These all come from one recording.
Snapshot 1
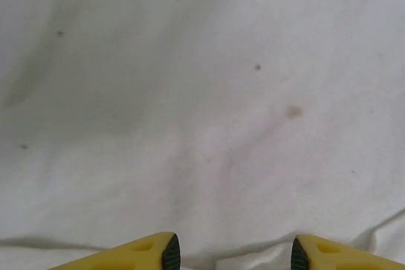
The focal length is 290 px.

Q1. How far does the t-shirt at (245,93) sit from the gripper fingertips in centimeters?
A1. 6.8 centimeters.

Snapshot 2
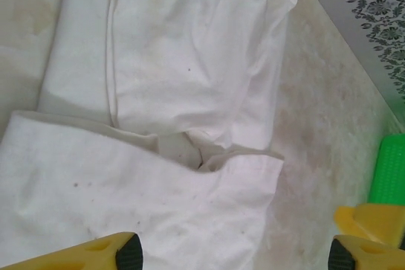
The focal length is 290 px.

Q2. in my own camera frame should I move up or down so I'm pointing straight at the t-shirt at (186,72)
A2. Up.

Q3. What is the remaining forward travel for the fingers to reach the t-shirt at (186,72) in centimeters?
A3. 19.1 centimeters.

